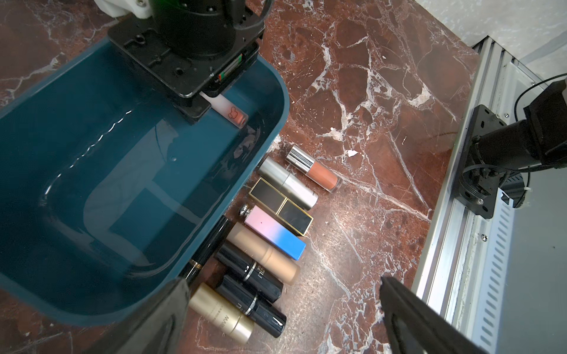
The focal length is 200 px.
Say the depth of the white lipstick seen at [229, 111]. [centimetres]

24.1 cm

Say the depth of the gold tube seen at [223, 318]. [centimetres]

18.2 cm

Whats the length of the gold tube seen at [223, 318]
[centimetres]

6.4 cm

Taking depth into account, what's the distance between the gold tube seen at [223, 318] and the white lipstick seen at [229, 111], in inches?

8.1 in

